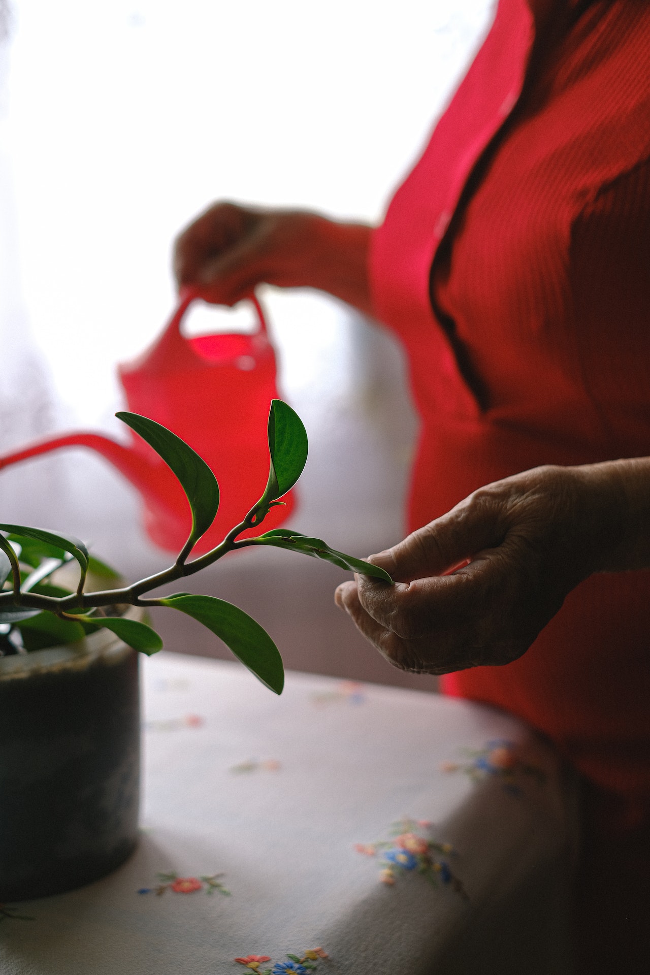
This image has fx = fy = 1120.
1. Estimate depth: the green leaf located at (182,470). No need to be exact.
56cm
